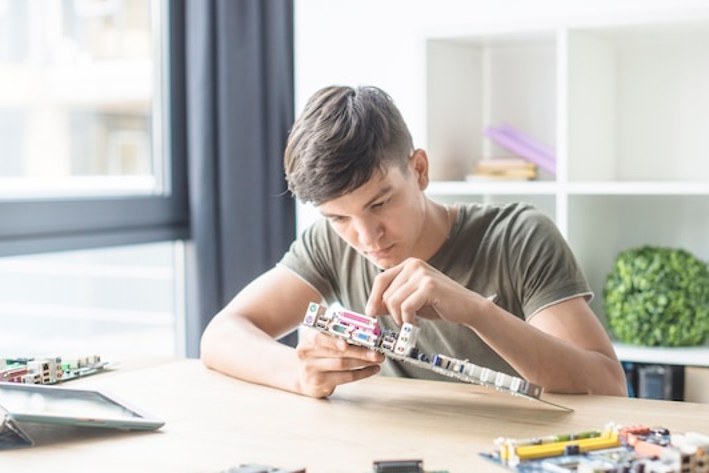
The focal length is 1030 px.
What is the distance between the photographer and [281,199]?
10.8 ft

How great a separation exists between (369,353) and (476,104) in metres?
1.67

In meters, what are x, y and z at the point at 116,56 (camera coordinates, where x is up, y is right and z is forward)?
(0.54, -0.72, 3.11)

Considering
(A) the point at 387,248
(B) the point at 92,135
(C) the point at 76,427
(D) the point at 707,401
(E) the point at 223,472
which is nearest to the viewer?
(E) the point at 223,472

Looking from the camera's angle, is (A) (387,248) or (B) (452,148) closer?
(A) (387,248)

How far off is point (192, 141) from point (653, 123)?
137cm

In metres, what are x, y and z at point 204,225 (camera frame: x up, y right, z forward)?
(0.03, -0.46, 3.16)

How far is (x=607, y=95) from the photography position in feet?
9.22

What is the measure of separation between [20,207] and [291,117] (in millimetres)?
998

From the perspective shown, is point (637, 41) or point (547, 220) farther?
point (637, 41)

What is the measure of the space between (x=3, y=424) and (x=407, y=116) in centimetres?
216

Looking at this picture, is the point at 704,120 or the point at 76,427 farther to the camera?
the point at 704,120

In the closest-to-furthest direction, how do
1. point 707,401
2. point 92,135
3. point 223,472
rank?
point 223,472 → point 707,401 → point 92,135

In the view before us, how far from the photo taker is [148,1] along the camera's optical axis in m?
3.21

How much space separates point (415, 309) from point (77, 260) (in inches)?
73.3

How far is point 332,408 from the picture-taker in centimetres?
148

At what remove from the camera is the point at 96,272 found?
310cm

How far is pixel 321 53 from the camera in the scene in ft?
11.1

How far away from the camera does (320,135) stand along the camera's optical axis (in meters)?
1.65

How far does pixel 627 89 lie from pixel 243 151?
1150 millimetres

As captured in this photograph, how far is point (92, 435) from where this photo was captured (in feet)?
4.39

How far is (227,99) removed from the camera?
315 cm

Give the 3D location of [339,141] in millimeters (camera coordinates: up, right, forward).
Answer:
(150, -24, 1634)
